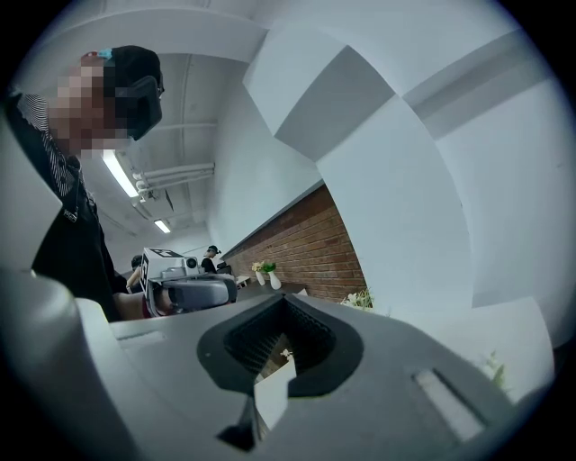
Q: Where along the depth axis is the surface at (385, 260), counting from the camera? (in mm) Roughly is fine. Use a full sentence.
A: In this image, the depth of the surface at (385, 260) is roughly 427 millimetres.
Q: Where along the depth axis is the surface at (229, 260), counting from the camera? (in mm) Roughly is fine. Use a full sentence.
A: In this image, the depth of the surface at (229, 260) is roughly 3852 millimetres.
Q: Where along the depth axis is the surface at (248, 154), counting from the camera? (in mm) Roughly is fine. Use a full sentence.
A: In this image, the depth of the surface at (248, 154) is roughly 1042 millimetres.
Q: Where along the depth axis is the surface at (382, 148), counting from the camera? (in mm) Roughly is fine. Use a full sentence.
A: In this image, the depth of the surface at (382, 148) is roughly 333 millimetres.
